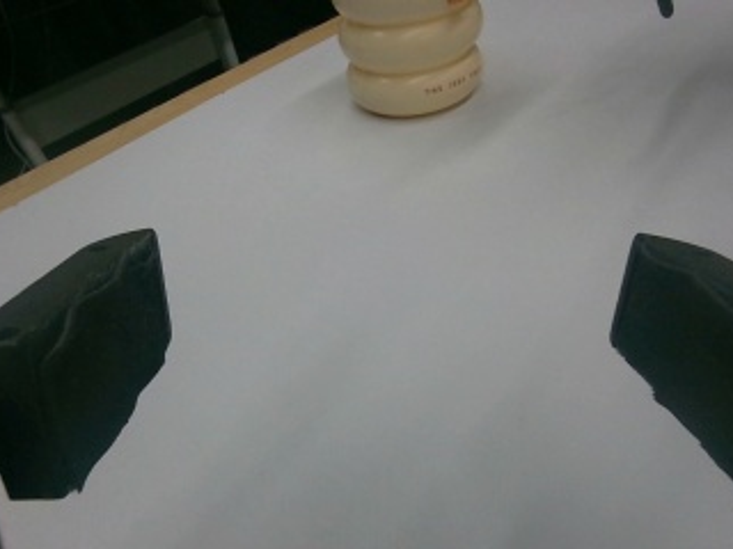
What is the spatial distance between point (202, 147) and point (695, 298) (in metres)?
0.380

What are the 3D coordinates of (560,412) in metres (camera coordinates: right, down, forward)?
(0.071, 0.051, 0.184)

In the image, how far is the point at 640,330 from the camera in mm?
88

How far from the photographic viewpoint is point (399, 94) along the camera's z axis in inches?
13.81

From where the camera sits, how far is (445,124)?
356 mm

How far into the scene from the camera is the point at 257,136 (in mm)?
392

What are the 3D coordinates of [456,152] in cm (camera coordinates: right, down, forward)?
(5.9, -8.0, 32.7)

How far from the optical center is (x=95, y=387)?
0.071 metres

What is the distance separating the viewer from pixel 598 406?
0.602 feet

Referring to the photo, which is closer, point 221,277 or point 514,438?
point 514,438

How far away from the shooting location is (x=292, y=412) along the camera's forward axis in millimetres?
200

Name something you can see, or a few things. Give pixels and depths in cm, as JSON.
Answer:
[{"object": "pot", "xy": [408, 58], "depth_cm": 33.3}]

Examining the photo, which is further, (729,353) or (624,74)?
(624,74)

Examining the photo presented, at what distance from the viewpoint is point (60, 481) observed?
6.6 centimetres

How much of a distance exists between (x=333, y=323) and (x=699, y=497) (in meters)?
0.149

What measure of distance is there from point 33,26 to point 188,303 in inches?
67.70

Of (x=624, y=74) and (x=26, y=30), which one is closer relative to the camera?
(x=624, y=74)

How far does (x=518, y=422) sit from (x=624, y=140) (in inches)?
8.33
